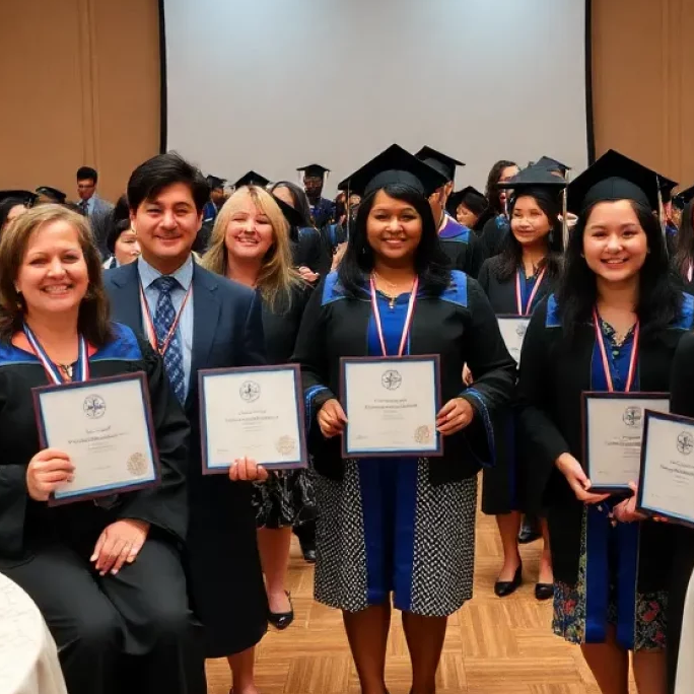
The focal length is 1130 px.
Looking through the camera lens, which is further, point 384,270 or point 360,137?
point 360,137

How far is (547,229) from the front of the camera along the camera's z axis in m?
5.05

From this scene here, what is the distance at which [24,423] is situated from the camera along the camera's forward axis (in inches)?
112

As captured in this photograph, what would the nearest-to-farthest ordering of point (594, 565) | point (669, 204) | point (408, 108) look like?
1. point (594, 565)
2. point (669, 204)
3. point (408, 108)

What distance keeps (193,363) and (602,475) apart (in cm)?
123

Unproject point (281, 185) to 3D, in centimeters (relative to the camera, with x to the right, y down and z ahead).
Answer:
(-37, -93, 652)

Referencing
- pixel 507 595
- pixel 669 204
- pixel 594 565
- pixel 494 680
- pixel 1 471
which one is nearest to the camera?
pixel 1 471

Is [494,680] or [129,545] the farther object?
[494,680]

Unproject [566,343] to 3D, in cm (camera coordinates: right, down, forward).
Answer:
(65, -1, 333)

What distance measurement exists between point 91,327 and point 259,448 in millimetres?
592

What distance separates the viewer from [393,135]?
14.6 metres

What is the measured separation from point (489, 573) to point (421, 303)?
7.63 feet

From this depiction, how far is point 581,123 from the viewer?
14.2m

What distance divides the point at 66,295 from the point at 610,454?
59.6 inches

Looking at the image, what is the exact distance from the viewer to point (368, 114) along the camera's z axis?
14477 mm

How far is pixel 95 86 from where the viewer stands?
1481cm

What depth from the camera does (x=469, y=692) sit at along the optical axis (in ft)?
13.5

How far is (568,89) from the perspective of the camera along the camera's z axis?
14151 mm

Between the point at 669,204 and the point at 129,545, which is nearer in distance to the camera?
the point at 129,545

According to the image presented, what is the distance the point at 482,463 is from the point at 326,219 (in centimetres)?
720

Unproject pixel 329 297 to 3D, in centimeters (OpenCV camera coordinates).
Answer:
(-6, -16, 363)

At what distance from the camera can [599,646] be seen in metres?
3.36

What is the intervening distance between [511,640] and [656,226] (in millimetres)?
2064
